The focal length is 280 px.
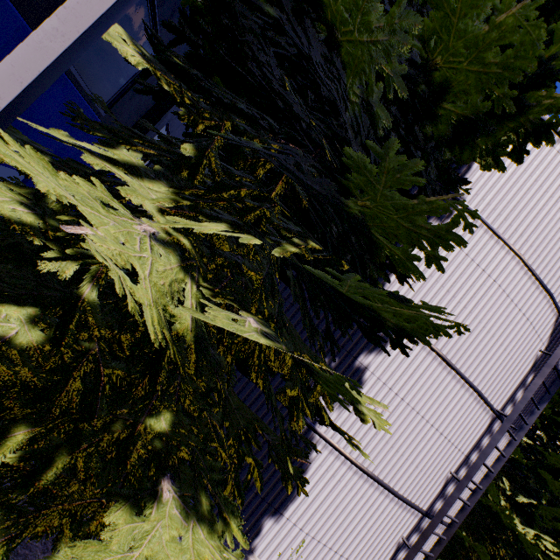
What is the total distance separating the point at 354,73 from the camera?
113 inches

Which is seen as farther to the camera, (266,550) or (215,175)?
(266,550)

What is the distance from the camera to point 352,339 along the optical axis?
571 centimetres

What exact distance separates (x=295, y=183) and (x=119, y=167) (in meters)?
2.44

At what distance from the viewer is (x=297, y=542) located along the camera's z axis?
6039mm

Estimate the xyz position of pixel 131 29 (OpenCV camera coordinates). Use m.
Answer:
(-3.68, -6.22, 6.95)

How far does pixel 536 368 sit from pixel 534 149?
18.5 feet

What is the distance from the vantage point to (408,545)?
668 centimetres

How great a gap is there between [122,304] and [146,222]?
1.11 meters

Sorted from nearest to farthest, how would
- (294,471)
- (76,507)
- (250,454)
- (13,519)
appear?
(13,519)
(76,507)
(250,454)
(294,471)

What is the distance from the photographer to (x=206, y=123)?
11.7ft

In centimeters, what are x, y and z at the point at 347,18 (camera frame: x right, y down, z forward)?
(59, -228, 245)

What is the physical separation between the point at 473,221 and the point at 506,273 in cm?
147

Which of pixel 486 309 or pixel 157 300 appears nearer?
pixel 157 300

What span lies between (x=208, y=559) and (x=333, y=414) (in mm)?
4303

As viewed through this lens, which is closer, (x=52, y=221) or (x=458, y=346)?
(x=52, y=221)

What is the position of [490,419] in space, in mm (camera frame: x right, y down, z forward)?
(5419, 3594, 7211)

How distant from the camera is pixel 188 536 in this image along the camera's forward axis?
2414 millimetres

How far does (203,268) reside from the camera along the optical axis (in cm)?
303

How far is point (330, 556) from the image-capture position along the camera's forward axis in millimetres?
6262

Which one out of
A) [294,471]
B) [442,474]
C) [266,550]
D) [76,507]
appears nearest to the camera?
[76,507]

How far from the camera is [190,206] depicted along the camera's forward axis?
119 inches

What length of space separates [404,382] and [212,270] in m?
5.36
